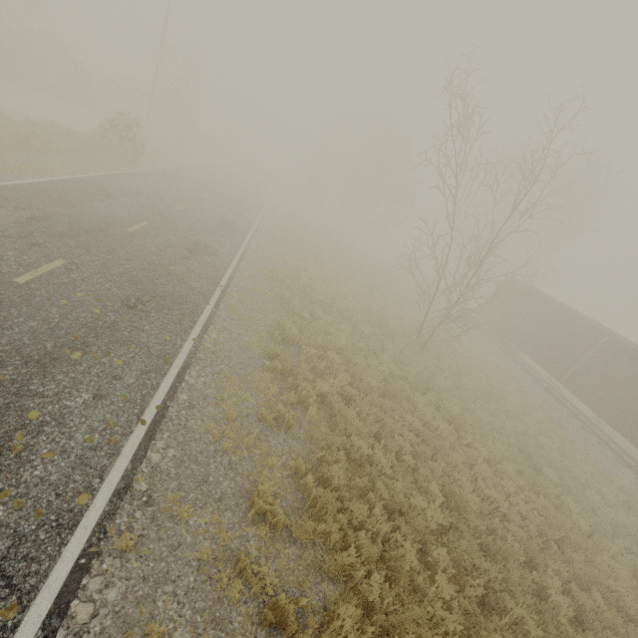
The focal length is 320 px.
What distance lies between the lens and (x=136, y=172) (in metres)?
18.0

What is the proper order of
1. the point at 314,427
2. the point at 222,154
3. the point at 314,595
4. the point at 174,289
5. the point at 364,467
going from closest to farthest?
the point at 314,595, the point at 314,427, the point at 364,467, the point at 174,289, the point at 222,154

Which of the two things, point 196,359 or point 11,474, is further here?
point 196,359

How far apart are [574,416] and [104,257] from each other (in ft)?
78.3

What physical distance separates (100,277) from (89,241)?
6.62 feet

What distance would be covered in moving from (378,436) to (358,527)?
10.1ft

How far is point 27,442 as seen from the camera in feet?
14.6

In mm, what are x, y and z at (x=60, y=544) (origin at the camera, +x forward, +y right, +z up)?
(3781, -3066, -2676)

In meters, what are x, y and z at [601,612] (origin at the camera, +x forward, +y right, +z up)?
(7.16, 6.34, -6.59)

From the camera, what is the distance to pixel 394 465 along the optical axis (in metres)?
8.11

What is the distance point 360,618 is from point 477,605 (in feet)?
9.28

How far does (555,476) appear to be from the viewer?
37.8ft

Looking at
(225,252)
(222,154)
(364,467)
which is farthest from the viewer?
(222,154)

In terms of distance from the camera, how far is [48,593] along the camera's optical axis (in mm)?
3426

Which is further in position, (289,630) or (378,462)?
(378,462)

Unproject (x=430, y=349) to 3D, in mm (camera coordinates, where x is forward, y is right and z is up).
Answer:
(16812, 5858, -1602)

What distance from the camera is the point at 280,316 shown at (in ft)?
39.3

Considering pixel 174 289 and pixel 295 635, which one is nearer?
pixel 295 635

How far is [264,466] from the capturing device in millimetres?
6254

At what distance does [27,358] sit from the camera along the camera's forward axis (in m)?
5.43

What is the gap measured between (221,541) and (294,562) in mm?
1216

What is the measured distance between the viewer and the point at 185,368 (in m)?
7.31

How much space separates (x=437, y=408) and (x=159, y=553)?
10.5m
